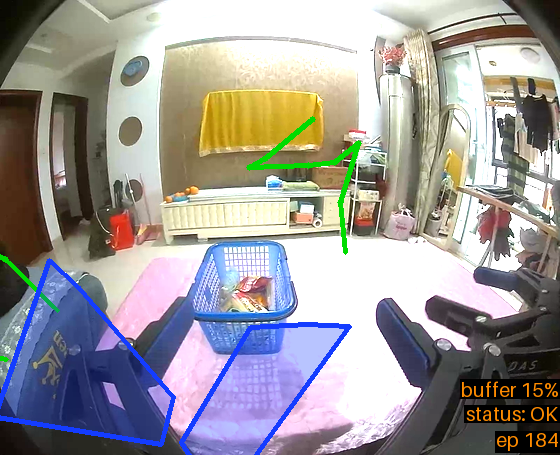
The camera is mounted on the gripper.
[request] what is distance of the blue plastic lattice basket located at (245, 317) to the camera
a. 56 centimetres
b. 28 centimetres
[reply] b
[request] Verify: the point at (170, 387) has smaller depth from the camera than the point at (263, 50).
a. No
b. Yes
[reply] b
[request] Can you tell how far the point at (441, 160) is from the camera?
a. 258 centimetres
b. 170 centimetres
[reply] b
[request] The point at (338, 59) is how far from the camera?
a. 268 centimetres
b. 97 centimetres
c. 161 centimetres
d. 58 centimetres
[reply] c
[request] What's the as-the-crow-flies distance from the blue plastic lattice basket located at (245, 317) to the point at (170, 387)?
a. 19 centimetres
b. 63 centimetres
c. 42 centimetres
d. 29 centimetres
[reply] a
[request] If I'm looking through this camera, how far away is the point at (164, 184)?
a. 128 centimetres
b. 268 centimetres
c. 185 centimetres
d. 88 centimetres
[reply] c
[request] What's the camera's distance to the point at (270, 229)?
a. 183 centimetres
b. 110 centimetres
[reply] a
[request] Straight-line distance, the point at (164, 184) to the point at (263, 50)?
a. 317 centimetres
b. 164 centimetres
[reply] b
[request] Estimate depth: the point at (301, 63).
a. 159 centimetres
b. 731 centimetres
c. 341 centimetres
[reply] a
